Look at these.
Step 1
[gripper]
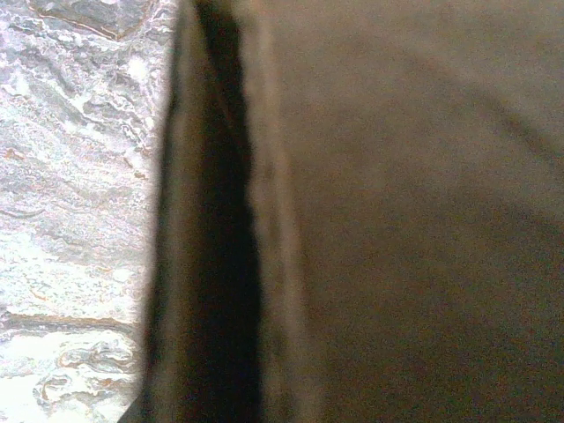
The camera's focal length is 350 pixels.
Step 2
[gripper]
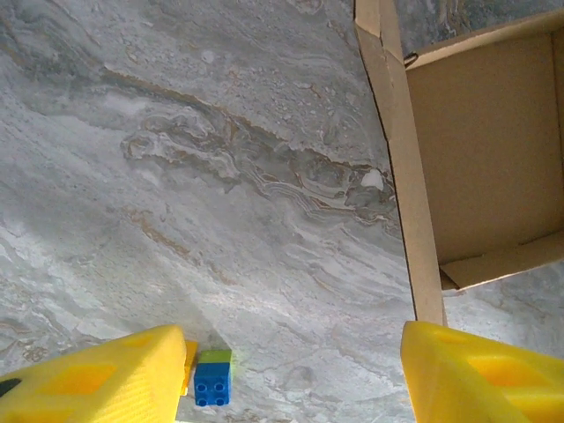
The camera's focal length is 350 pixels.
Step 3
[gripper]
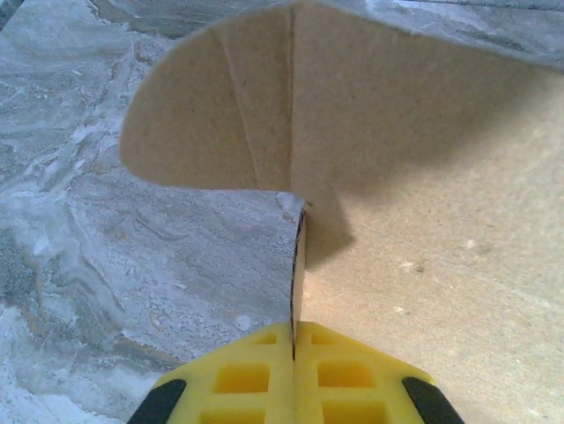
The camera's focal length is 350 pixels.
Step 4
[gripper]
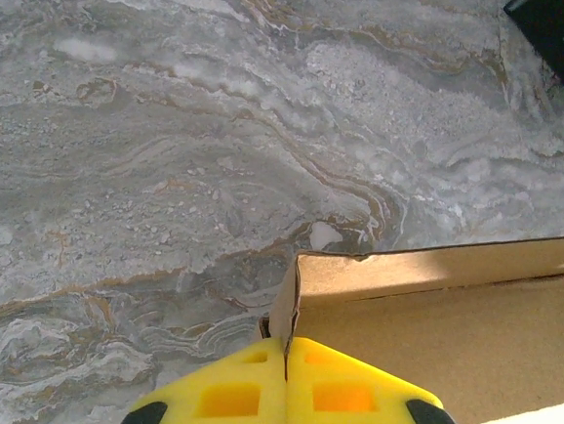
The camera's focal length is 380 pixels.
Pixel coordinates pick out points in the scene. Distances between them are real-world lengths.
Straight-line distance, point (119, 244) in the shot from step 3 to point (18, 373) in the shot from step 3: 11 centimeters.
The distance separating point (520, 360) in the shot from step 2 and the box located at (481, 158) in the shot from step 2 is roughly 30 centimeters.
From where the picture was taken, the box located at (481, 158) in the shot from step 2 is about 32 centimeters away.
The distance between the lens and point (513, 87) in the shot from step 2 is 31 centimeters.
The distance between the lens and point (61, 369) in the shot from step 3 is 23 centimeters.
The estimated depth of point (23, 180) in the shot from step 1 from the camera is 27 centimeters.
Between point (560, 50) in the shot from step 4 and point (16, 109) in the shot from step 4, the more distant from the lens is point (560, 50) in the shot from step 4.
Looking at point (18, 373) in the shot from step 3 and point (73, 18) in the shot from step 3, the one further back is point (73, 18) in the shot from step 3.
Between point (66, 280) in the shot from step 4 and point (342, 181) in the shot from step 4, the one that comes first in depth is point (66, 280) in the shot from step 4.
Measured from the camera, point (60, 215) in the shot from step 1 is 27 centimeters away.
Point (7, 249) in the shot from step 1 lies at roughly 27 centimeters from the camera.
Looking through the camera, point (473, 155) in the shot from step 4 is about 28 centimeters away.
